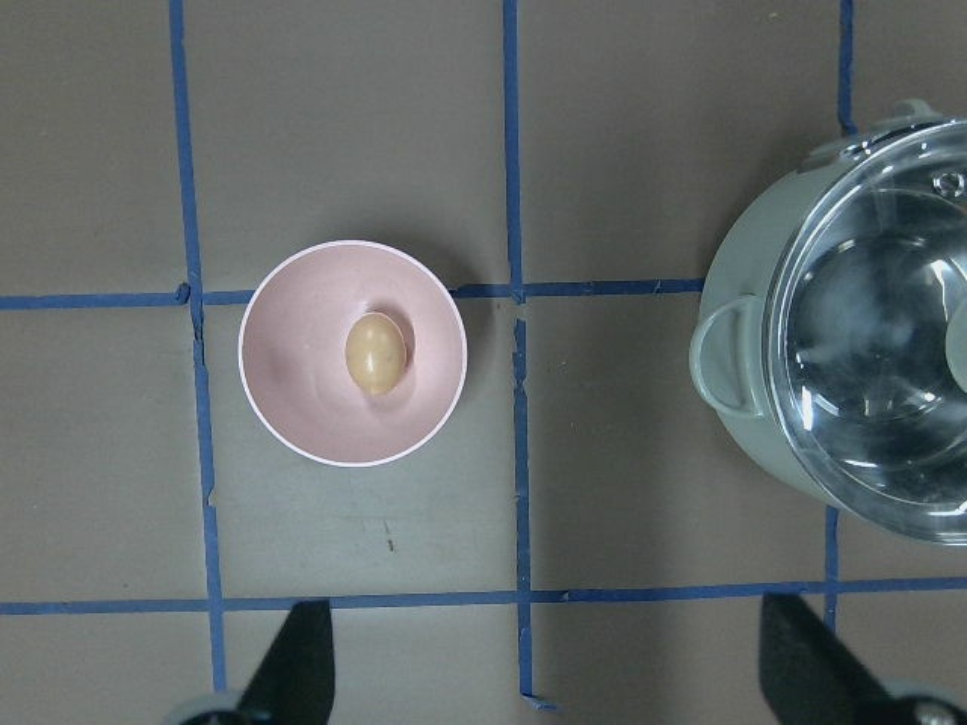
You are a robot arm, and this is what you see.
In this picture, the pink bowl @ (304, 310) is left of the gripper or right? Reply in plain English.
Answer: To line up with the pink bowl @ (304, 310), the gripper must shift left.
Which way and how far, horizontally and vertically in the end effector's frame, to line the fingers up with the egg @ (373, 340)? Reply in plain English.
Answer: To line the gripper up with the egg @ (373, 340) in its own frame, it should move 94mm to the left and 37mm up.
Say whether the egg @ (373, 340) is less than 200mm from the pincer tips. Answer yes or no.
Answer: no
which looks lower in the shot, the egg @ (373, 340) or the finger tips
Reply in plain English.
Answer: The finger tips are lower in the shot.
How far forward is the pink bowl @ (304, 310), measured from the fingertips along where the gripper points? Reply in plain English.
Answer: Along the gripper's pointing direction, the pink bowl @ (304, 310) lies ahead of the fingertips by 351mm.
